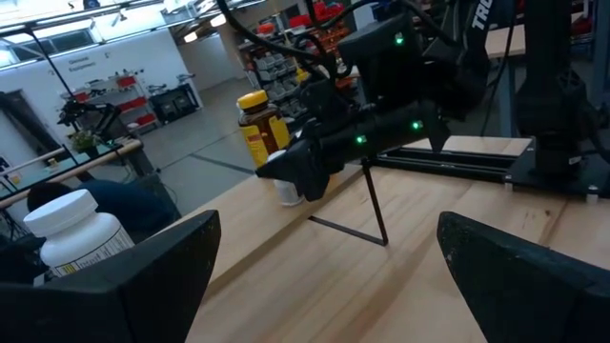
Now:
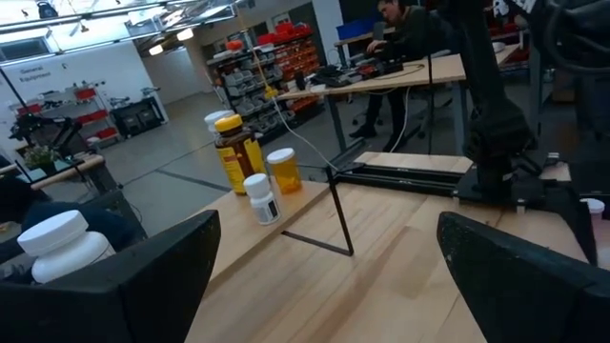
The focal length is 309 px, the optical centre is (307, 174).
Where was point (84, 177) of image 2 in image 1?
[124, 161]
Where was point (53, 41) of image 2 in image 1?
[97, 32]
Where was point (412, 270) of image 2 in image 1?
hidden
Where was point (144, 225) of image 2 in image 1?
[178, 207]
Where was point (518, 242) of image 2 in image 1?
on the gripper
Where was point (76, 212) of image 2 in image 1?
[84, 192]
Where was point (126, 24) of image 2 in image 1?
[162, 12]
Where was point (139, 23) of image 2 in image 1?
[174, 10]
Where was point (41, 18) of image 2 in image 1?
[85, 9]
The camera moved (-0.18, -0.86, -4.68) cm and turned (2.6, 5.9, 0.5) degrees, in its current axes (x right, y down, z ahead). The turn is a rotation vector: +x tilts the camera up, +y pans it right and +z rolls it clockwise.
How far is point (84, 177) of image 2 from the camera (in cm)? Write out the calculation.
Match in image 1: (124, 161)
Lens distortion: small
With the camera's turn undone = (124, 161) rotated by (-2.6, -5.9, -0.5) degrees = (78, 176)
Disparity in x = 78 − 84 = -6 px, too small to triangulate
Depth ≈ 235.7 cm
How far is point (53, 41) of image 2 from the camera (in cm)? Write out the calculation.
Match in image 1: (97, 32)
Lens distortion: small
With the camera's turn undone = (97, 32) rotated by (-2.6, -5.9, -0.5) degrees = (51, 40)
Disparity in x = 51 − 53 = -2 px, too small to triangulate
Depth ≈ 463.3 cm
